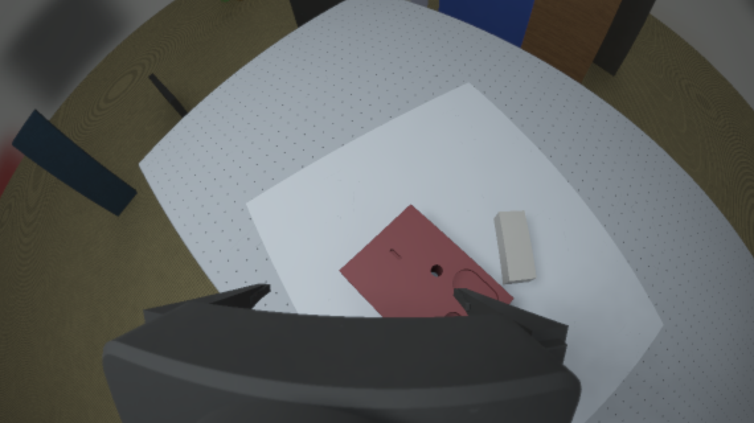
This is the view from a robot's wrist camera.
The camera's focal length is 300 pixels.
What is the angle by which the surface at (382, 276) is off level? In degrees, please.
About 0°.
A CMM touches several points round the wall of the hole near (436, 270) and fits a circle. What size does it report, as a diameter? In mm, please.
About 11 mm.
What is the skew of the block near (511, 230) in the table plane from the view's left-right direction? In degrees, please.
About 89°.
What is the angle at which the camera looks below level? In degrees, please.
About 66°.
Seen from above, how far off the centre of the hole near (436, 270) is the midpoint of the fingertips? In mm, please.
About 66 mm.
